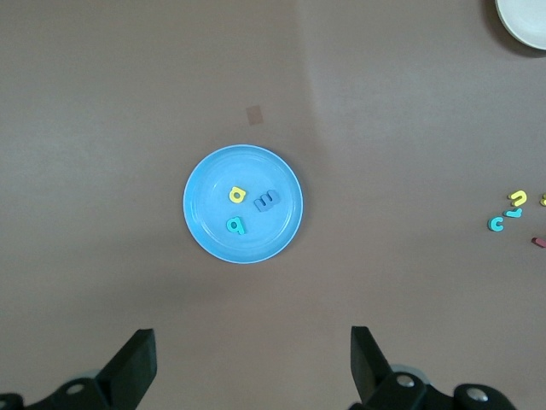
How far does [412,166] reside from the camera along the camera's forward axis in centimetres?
56.3

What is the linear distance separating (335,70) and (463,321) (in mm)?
501

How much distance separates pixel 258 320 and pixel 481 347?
16.34 inches

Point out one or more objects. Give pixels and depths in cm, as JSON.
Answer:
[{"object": "blue plate", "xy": [212, 178], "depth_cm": 55.7}, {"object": "whitish-beige plate", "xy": [524, 26], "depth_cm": 52.3}]

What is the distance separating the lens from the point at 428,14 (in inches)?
20.86

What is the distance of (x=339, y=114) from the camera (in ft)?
1.809

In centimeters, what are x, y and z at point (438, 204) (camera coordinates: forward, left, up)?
(57.1, -28.3, 0.7)

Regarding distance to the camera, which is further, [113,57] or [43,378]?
[43,378]

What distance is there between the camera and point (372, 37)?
21.04 inches

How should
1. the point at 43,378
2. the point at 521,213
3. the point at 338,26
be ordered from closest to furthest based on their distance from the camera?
1. the point at 338,26
2. the point at 521,213
3. the point at 43,378

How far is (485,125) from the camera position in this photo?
554 mm

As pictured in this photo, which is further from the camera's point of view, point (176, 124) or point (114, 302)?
point (114, 302)

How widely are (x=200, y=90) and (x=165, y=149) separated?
115 millimetres

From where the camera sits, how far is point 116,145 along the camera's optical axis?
0.559 m

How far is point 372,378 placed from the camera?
0.377ft

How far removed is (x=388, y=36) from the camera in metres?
0.534

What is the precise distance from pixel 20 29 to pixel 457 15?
2.327ft

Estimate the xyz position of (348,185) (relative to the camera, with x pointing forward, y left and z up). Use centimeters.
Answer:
(56.7, -12.5, 3.9)
